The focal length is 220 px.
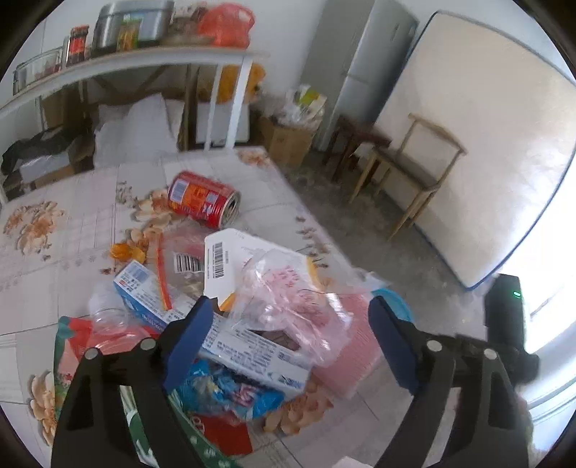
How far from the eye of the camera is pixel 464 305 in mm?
1018

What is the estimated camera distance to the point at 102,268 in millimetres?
207

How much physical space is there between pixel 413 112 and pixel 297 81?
1.106 meters

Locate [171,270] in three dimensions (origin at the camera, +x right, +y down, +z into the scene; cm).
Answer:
(-11.0, 2.5, 18.6)

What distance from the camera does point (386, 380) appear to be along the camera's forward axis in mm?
211

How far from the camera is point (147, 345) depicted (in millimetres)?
66

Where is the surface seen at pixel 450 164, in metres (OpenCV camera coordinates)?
(0.956, -0.464, 0.985)

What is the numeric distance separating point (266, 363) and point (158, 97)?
1280 millimetres

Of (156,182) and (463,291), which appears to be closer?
(156,182)

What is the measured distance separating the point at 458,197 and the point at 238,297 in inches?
57.98

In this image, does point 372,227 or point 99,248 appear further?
point 372,227

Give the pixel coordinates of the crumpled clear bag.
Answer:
(288,299)

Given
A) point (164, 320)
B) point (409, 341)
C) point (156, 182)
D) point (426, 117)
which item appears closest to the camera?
point (409, 341)

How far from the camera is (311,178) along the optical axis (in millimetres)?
1435

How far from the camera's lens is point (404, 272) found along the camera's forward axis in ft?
3.511

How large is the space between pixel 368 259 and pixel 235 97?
3.014ft

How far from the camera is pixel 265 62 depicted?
1430mm

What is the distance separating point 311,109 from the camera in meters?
1.475
